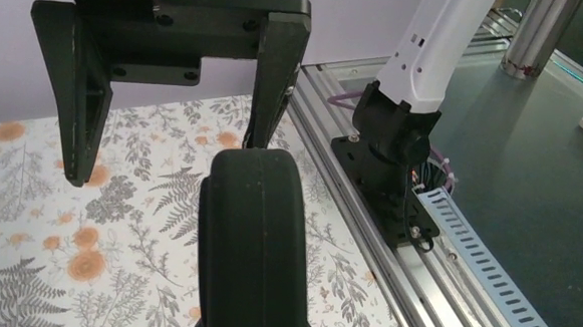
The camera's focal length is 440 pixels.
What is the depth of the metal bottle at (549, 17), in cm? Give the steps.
Real size ≈ 6.8 cm
Endpoints: (529, 6), (566, 26)
Apparent size = √((566 − 529)² + (26 − 6)²) = 42 px
Distance = focal length × real size / apparent size = 440 × 6.8 / 42 = 71.2 cm
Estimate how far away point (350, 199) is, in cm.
57.7
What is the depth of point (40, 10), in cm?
18.4
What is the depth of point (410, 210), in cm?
55.1
